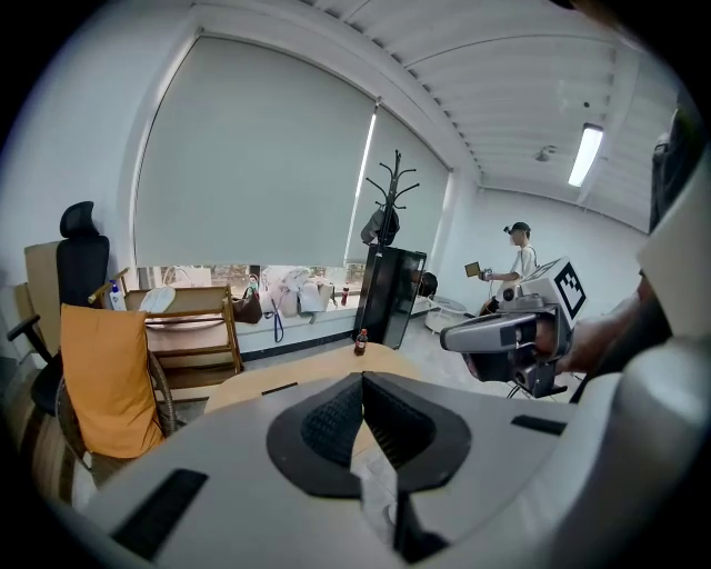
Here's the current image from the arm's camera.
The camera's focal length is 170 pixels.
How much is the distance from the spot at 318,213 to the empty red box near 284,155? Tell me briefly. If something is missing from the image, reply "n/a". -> n/a
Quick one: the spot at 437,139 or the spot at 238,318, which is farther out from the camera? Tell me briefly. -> The spot at 437,139 lies farther out.
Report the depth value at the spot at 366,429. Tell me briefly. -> Looks like 50.6 cm.
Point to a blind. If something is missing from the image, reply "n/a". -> 256,166
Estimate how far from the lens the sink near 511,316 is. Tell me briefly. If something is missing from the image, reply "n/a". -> n/a
